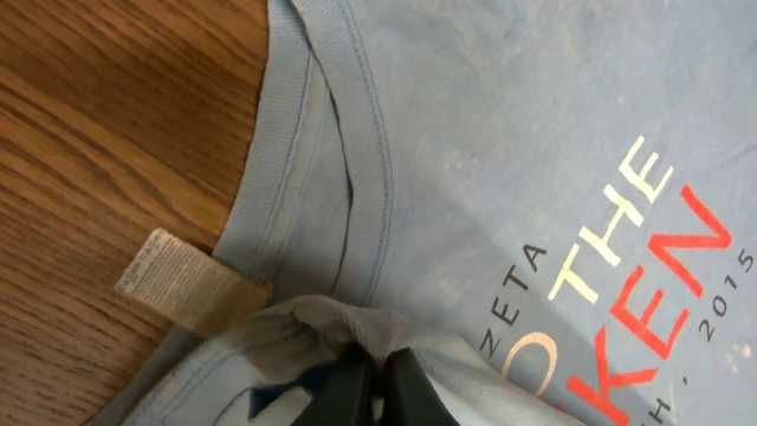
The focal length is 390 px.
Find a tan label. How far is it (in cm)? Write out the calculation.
Position in the image: (178, 279)
Opposite edges: (135, 258), (246, 316)
Size in pixels = sqrt((246 - 135)**2 + (316 - 258)**2) = 125 px
True size ~ 4.5 cm
Depth = focal length * true size / size in pixels = 390 * 4.5 / 125 = 14.0 cm
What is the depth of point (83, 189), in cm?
12.9
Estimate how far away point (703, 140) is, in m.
0.213
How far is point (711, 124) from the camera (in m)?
0.213
